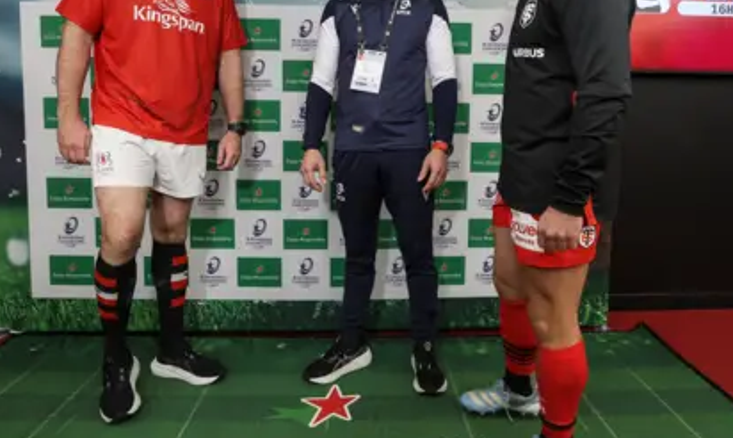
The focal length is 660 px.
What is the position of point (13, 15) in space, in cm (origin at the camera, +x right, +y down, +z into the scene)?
(-149, -86, 275)

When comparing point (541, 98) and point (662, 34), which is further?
point (662, 34)

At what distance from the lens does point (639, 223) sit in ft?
11.3

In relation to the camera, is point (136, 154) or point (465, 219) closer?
point (136, 154)

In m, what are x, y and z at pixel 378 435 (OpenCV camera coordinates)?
(0.04, 0.68, 2.15)

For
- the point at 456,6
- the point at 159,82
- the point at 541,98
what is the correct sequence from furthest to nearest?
the point at 456,6 > the point at 159,82 > the point at 541,98

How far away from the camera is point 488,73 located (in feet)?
9.32

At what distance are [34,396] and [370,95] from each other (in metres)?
1.61

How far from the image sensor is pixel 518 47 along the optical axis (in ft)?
5.53

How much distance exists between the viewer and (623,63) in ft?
4.78

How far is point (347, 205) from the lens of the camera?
2463mm

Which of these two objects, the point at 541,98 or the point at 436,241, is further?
the point at 436,241

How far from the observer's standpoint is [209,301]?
9.79 ft

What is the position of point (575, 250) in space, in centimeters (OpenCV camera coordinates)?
(51, 7, 163)

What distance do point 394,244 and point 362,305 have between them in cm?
45

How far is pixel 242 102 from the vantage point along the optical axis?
2474 mm

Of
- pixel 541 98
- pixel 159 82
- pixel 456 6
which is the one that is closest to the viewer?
pixel 541 98

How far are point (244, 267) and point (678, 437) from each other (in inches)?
70.7

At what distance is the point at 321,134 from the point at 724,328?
2206mm

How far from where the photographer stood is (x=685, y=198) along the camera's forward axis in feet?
11.2

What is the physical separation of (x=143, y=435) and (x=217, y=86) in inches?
51.6

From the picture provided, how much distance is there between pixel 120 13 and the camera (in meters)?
2.13

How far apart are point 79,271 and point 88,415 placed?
34.3 inches
